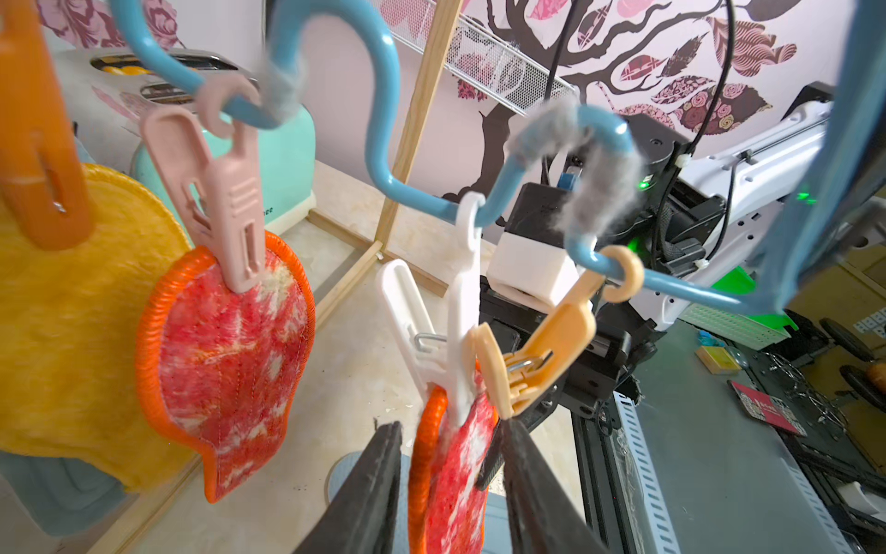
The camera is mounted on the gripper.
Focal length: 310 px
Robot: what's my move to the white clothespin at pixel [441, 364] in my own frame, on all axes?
2 millimetres to the left, 19 millimetres up and 11 millimetres forward
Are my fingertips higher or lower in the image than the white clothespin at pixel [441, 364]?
lower
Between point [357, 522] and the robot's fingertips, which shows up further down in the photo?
point [357, 522]
